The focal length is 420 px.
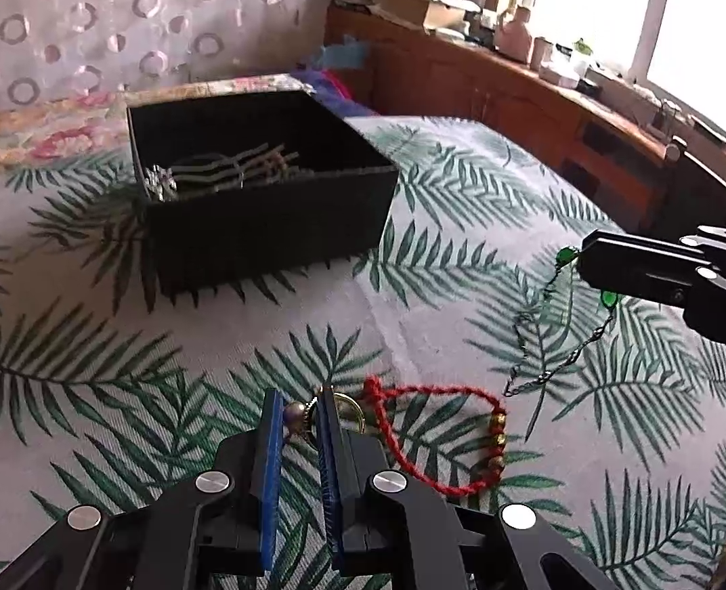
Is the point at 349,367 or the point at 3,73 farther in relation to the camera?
the point at 3,73

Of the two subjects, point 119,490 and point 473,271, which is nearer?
point 119,490

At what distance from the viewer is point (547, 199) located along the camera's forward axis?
36.4 centimetres

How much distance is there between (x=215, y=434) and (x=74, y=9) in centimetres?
203.2

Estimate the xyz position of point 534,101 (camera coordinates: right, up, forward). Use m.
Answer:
(0.607, 0.647, 1.232)

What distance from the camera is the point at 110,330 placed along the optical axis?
167mm

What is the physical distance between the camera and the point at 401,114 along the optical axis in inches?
68.90

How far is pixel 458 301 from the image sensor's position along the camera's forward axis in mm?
234

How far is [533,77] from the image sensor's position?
3.996 feet

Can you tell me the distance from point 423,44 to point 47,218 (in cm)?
170.7

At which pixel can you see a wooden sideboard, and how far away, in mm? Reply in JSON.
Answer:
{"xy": [504, 88], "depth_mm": 1303}

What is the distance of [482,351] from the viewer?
0.21 meters

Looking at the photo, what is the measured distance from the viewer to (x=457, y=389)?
187 mm

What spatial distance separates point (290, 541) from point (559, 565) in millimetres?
100

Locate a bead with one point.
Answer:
[294, 415]

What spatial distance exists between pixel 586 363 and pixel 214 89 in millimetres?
1344

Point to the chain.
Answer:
(559, 325)

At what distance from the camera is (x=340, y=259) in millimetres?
236

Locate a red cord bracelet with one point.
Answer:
(437,433)

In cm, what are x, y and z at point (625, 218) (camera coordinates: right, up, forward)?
(84.0, 23.6, 111.5)

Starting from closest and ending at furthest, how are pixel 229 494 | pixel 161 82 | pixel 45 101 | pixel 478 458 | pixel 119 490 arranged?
1. pixel 229 494
2. pixel 119 490
3. pixel 478 458
4. pixel 45 101
5. pixel 161 82

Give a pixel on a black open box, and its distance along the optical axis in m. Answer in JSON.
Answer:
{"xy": [264, 190], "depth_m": 0.175}
